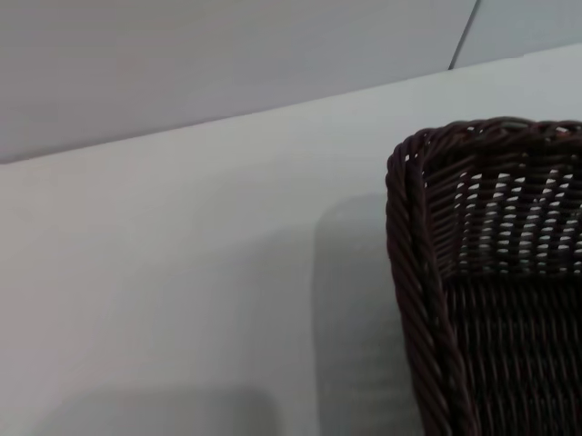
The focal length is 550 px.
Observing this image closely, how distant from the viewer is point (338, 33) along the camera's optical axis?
1.412ft

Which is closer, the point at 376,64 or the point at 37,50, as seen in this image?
the point at 37,50

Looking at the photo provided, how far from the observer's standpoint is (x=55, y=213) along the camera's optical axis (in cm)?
41.9

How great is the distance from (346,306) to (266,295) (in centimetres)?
5.6

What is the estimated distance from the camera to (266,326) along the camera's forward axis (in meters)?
0.375

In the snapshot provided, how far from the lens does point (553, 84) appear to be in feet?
1.756

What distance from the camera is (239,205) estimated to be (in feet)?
1.406

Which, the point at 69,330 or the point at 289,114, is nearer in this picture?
the point at 69,330

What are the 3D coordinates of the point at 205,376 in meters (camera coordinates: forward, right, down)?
(0.353, -0.051, 0.099)

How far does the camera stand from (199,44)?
0.395m

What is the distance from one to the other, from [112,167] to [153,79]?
0.082 metres

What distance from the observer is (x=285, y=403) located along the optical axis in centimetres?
34.6

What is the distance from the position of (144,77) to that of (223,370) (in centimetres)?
21.4

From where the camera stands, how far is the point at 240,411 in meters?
0.342

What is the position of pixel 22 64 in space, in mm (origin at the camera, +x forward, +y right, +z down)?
(366, -172, -103)

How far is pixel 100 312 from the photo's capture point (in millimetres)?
373

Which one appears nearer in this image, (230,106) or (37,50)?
(37,50)

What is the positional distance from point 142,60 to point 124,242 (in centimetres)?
13.1

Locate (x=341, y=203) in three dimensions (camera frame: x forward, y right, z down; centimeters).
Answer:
(43.6, 4.5, -1.3)

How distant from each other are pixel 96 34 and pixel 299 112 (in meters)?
0.183

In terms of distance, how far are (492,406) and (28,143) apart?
37.1 centimetres
